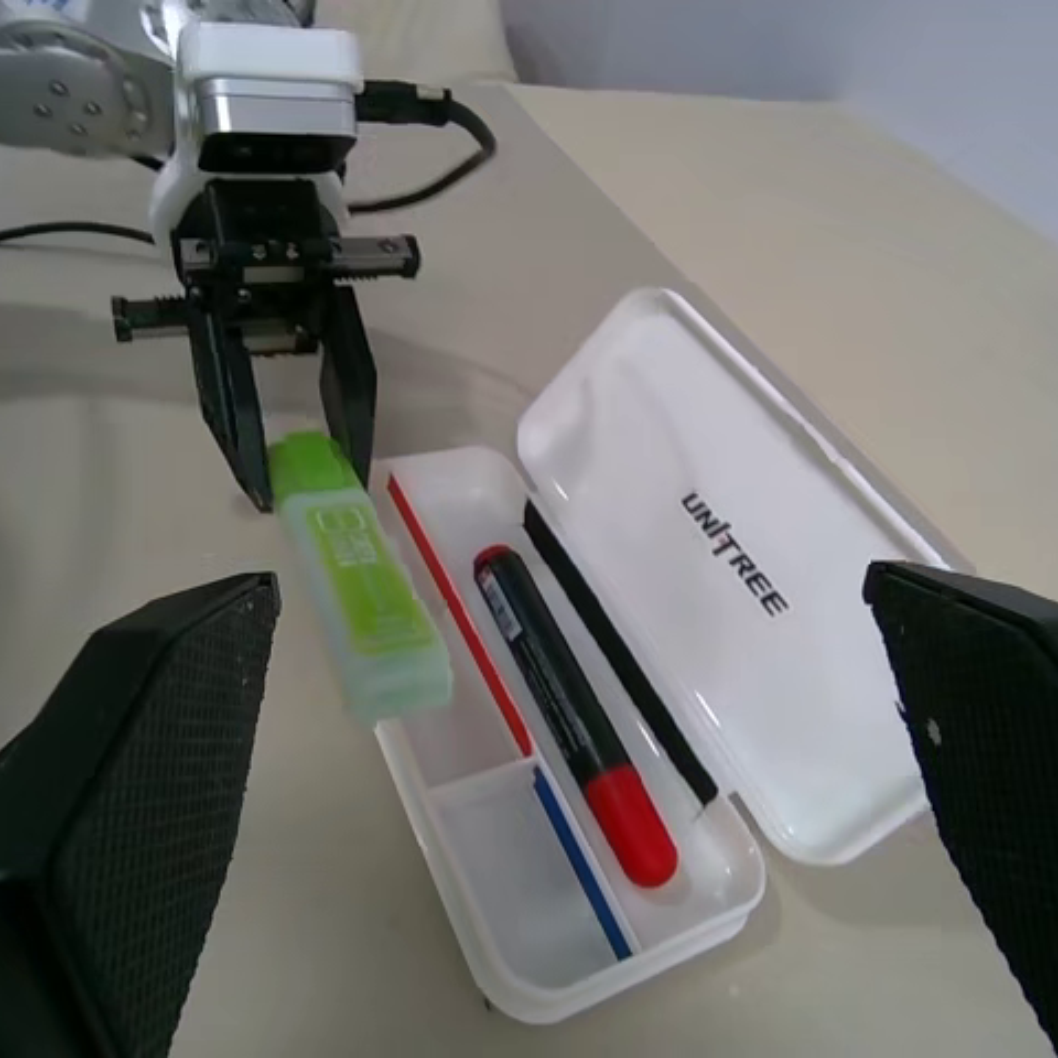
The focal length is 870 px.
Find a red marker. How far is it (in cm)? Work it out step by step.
Position in the image: (574, 715)
Edge pixels: (487, 547), (662, 884)
Apparent size = sqrt((662 - 487)^2 + (884 - 547)^2) = 380 px
True size ≈ 12.9 cm
Distance from the camera = focal length * true size / apparent size = 870 * 12.9 / 380 = 29.5 cm
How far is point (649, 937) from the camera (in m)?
0.24
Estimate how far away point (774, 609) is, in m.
0.27
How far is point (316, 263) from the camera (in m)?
0.27
